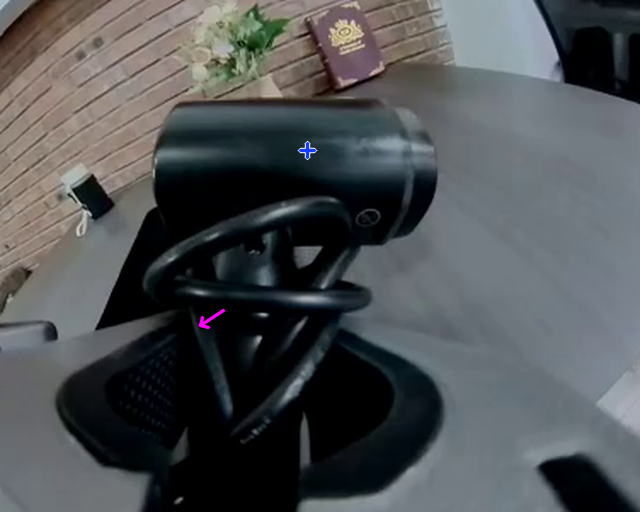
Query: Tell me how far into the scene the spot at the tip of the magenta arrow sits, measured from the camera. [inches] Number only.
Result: 3.4
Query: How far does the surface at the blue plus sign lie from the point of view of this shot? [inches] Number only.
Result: 3.5
